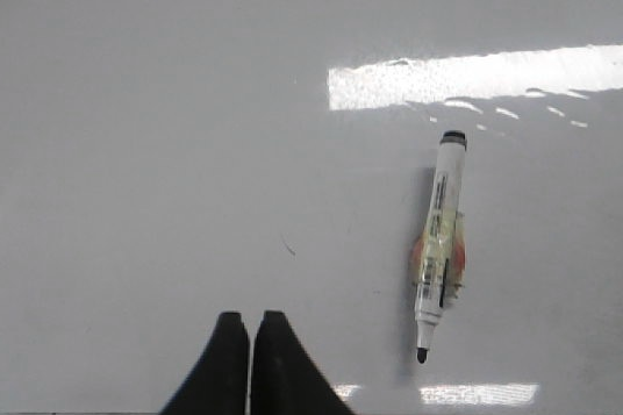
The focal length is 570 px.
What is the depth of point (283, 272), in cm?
34.2
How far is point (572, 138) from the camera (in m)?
0.369
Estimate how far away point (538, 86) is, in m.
0.385
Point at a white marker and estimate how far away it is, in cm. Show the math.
Position in the image: (438, 237)
Edges: (422, 362), (452, 131)
Span in pixels = sqrt((452 - 422)**2 + (362 - 131)**2) = 233 px
Real span ~ 14.1 cm
Distance = focal length * real span / span in pixels = 570 * 14.1 / 233 = 34.5 cm
